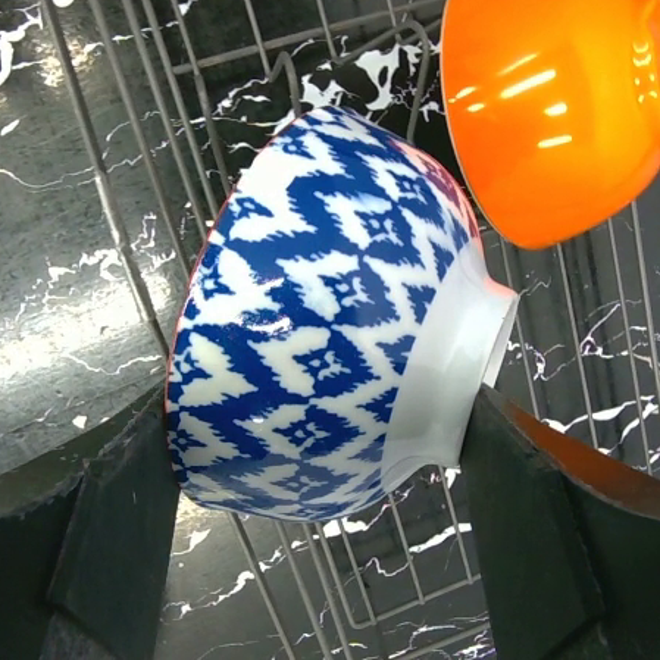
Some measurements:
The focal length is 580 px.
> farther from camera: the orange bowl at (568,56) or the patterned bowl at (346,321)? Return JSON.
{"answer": "orange bowl"}
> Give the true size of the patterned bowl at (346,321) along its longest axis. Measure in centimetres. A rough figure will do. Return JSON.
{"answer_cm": 9}
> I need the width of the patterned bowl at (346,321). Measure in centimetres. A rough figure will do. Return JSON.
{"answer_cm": 6}
